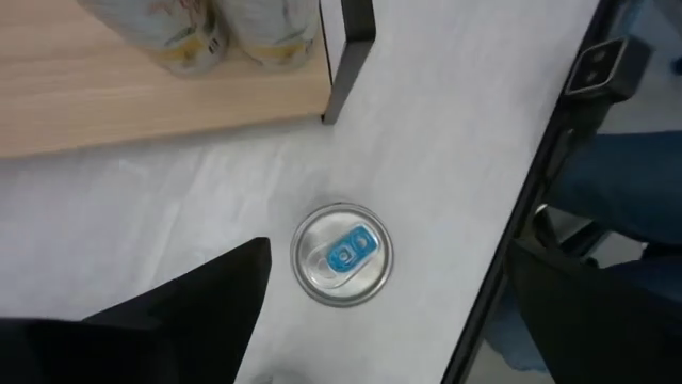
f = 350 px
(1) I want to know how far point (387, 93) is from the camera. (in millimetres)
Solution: From the viewpoint of this photo, point (387, 93) is 305 mm away.
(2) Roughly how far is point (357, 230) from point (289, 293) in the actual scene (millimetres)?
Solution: The actual distance between point (357, 230) and point (289, 293) is close to 157 mm.
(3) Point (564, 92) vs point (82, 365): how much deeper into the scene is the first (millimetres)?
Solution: The extra depth of point (564, 92) over point (82, 365) is 273 mm.
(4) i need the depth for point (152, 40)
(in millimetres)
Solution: The estimated depth of point (152, 40) from the camera is 180 mm.
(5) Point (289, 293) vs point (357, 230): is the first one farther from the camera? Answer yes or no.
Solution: Yes
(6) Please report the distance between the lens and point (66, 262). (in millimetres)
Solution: Point (66, 262) is at a depth of 283 mm.
